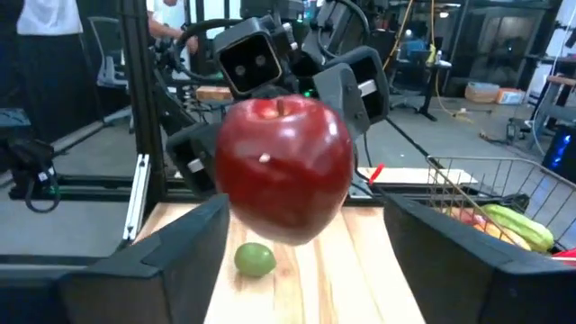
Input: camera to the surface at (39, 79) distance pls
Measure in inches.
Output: Depth: 96.5 in.
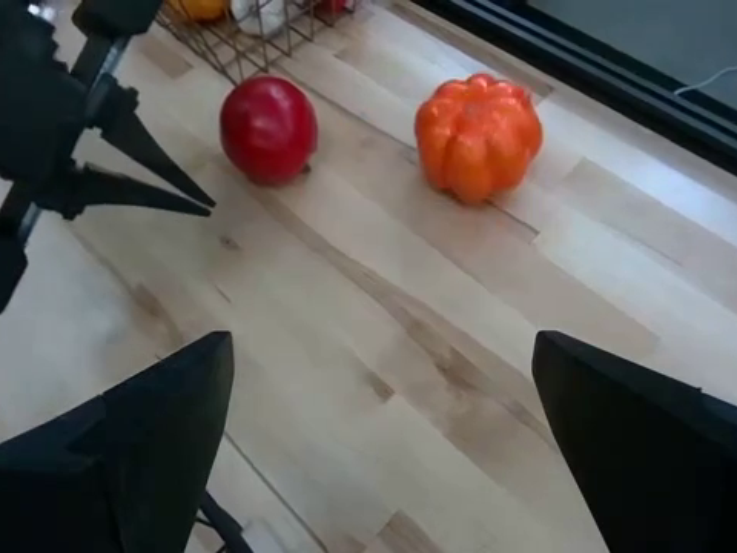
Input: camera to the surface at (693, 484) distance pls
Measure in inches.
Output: Depth: 2.7 in.
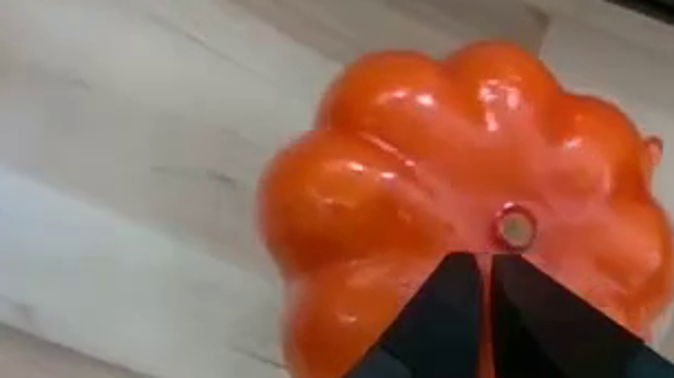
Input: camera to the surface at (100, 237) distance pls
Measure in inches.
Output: Depth: 7.5 in.
